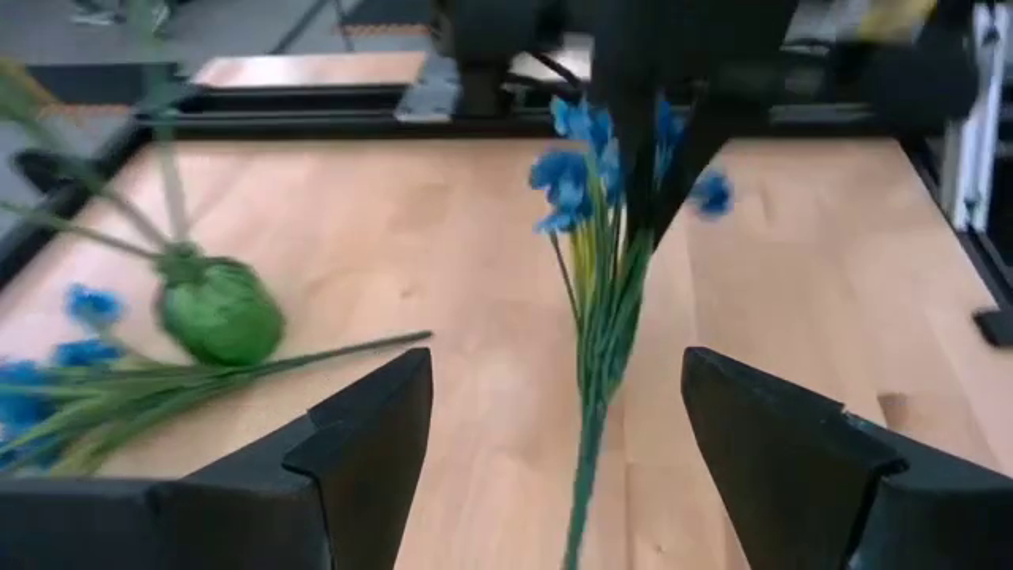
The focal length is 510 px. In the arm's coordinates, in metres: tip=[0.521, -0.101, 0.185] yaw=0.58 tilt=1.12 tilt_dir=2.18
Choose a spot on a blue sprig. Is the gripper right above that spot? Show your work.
Blue sprig: pixel (610, 271)
Where the gripper would land: below the picture
Gap right in the picture ≈ 0.030 m
Gap up in the picture ≈ 0.108 m
Picture right, in the arm's axes = (cos(yaw), sin(yaw)) = (cos(0.58), sin(0.58)) = (0.836, 0.548)
Picture up, in the arm's axes = (-sin(yaw), cos(yaw)) = (-0.548, 0.836)
Move = gap right × picture right + gap up × picture up = 0.030 × (0.836, 0.548) + 0.108 × (-0.548, 0.836) = (-0.034, 0.107) m
Goal = tip + move = (0.521, -0.101) + (-0.034, 0.107) = (0.487, 0.006) m
Length of the move = √((-0.034)² + 0.107²) = 0.112 m
Lined up (within 0.02 m)? 0.112 ≥ 0.02, so no
